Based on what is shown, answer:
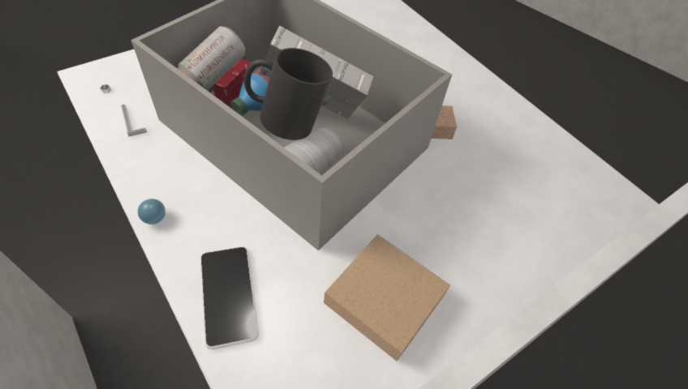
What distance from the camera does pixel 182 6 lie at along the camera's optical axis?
257.3 cm

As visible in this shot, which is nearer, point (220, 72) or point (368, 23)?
point (220, 72)

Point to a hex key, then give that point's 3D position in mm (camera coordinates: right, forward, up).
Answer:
[129, 124], at (-385, 812, 126)

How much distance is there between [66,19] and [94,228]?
1.41m

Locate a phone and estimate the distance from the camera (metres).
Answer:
(228, 298), 0.631 metres

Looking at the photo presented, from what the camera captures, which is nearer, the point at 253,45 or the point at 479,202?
the point at 479,202

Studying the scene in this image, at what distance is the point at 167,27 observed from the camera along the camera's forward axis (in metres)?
0.73

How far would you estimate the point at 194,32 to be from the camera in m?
0.77

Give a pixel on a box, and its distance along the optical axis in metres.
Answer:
[385,296], 0.619 metres

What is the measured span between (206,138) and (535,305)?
55.9cm

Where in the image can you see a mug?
[290, 94]

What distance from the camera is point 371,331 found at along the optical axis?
23.43 inches

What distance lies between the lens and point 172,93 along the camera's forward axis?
71.4cm

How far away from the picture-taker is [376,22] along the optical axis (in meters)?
1.08

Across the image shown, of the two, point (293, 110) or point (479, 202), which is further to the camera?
point (479, 202)

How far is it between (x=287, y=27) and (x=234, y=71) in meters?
0.16

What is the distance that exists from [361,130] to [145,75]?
383mm

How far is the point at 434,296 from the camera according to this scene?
0.62 meters

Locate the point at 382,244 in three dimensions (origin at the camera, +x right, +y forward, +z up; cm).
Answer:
(5.7, 66.8, -7.4)

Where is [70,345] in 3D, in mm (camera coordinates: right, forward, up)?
(-794, 1318, -440)

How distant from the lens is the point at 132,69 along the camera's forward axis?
0.91m
